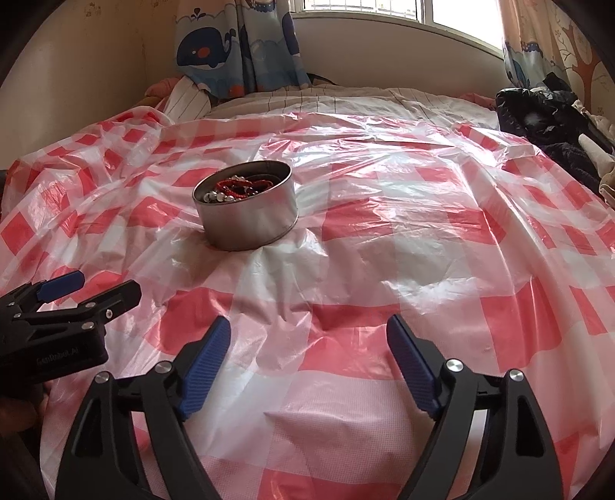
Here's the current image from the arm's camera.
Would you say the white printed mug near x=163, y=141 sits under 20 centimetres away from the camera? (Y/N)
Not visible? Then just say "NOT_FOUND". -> NOT_FOUND
